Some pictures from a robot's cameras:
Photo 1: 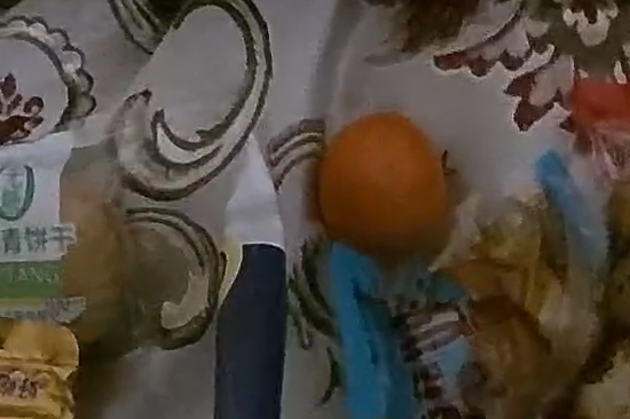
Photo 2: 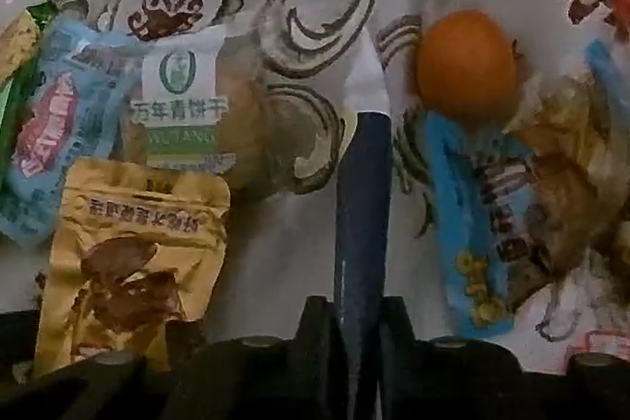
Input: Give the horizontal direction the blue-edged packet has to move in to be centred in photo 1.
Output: Left
